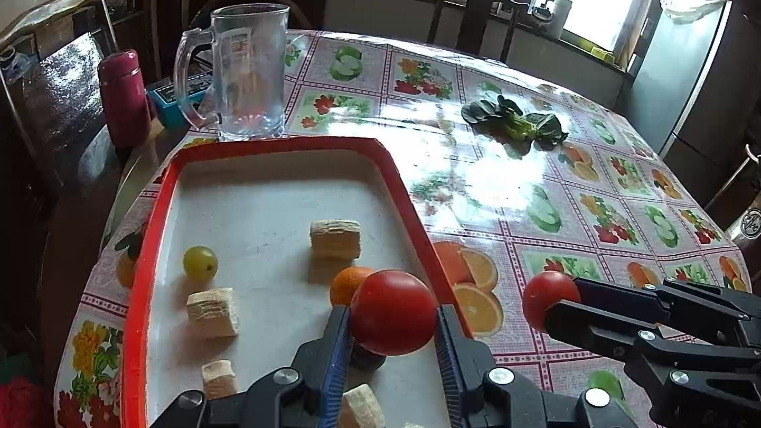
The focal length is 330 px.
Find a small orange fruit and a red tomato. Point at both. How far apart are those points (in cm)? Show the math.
Small orange fruit: pixel (348, 280), depth ~ 19.4 cm
Red tomato: pixel (392, 309), depth ~ 10.6 cm
Difference in the image plane ~ 2.7 cm
Depth difference = 19.4 - 10.6 = 8.8 cm
Straight-line distance = sqrt(difference in the image plane**2 + depth difference**2) = sqrt(2.7**2 + 8.8**2) = 9.2 cm
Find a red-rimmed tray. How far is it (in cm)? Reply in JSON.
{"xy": [248, 199], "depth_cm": 26.6}
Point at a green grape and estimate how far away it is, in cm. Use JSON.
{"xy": [198, 261], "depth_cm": 19.2}
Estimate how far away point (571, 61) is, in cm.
141.4
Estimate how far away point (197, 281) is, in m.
0.203
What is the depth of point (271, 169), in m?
0.292
